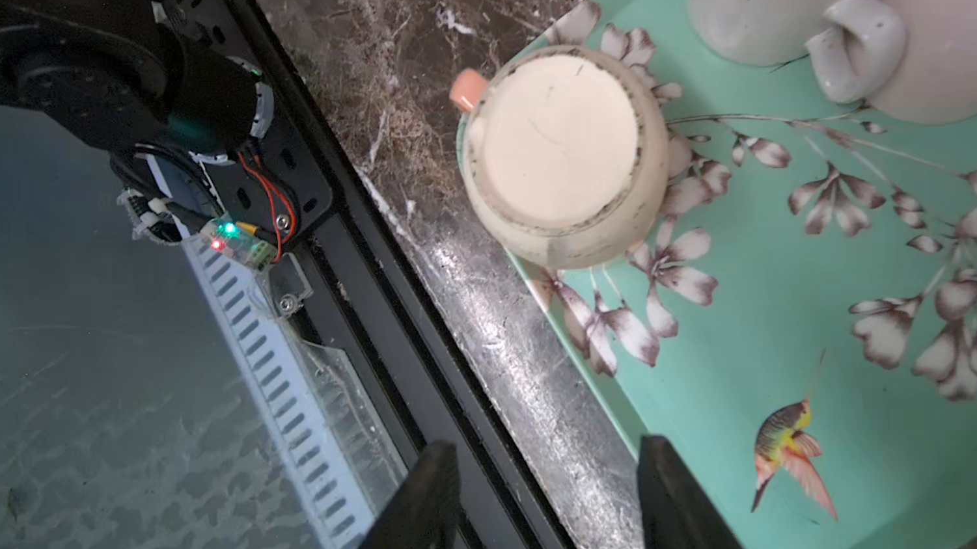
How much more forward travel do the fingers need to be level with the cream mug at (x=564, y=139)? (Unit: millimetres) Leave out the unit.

99

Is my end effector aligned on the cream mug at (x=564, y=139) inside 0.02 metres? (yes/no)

No.

